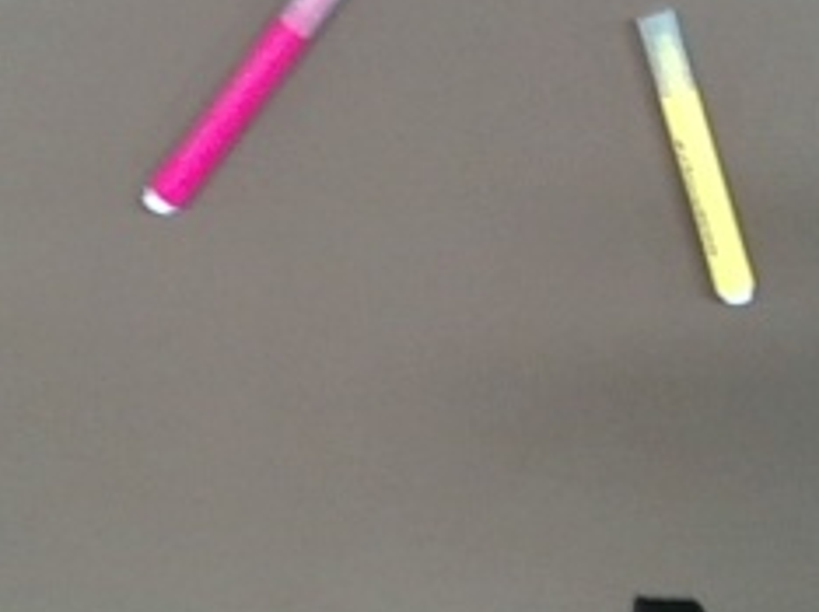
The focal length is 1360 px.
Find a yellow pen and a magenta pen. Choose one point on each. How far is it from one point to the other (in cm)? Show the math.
Yellow pen: at (663, 33), depth ≈ 57.1 cm
Magenta pen: at (292, 33), depth ≈ 56.7 cm
Difference across the image ≈ 15.6 cm
Depth difference = 57.1 − 56.7 = 0.4 cm
Straight-line distance = √(difference across the image² + depth difference²) = √(15.6² + 0.4²) = 15.6 cm
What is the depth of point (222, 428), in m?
0.607
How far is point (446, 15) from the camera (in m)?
0.572
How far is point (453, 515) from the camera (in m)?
0.614
